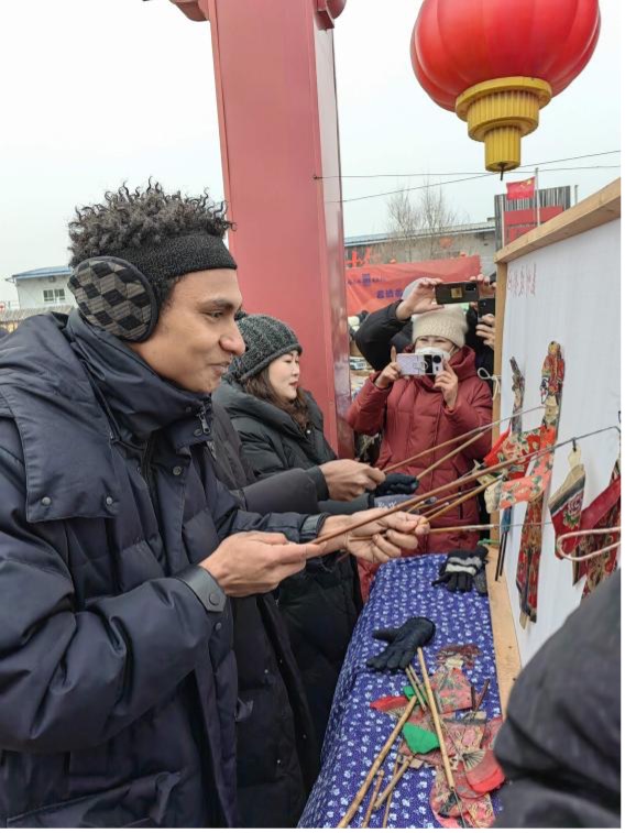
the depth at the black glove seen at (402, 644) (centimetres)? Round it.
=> 157
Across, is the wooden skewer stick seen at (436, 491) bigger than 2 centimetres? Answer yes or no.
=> no
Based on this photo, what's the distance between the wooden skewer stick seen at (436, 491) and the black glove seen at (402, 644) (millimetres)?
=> 532
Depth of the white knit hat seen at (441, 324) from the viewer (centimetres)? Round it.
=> 248
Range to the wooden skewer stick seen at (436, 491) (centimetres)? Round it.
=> 118
